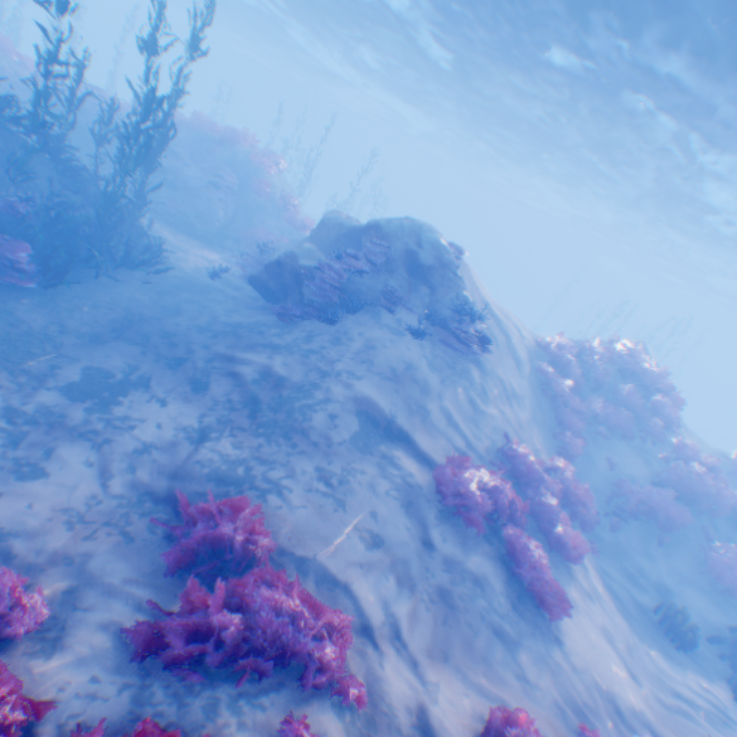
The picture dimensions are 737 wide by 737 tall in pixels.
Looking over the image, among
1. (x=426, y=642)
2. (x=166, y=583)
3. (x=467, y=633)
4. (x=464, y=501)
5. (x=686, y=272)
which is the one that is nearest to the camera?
(x=166, y=583)

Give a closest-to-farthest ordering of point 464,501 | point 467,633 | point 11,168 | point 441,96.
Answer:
point 467,633 → point 464,501 → point 11,168 → point 441,96

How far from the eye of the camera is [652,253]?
5050 centimetres

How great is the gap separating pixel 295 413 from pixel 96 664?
525 centimetres

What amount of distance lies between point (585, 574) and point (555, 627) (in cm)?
313

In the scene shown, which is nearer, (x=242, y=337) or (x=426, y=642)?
(x=426, y=642)

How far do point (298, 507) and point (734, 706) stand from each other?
1094 cm

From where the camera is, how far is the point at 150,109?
37.6 ft

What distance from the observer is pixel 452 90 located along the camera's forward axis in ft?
101

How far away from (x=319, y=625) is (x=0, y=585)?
3.61 meters

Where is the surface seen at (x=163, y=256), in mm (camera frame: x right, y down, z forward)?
(-6586, -3589, 14817)

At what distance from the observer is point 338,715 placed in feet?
16.9

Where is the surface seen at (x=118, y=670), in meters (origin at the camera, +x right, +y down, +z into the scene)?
(-2.65, 3.19, 4.94)

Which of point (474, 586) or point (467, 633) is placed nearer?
point (467, 633)

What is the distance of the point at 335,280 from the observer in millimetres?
12328

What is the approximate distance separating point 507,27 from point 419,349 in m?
15.3

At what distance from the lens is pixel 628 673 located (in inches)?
387

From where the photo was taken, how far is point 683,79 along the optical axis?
16.6 m

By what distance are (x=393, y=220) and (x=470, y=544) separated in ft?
29.8

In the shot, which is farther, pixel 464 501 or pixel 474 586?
pixel 464 501

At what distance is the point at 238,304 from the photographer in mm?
13395

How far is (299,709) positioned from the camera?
5.07 m

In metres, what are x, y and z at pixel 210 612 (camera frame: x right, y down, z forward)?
(-1.79, 2.72, 5.28)
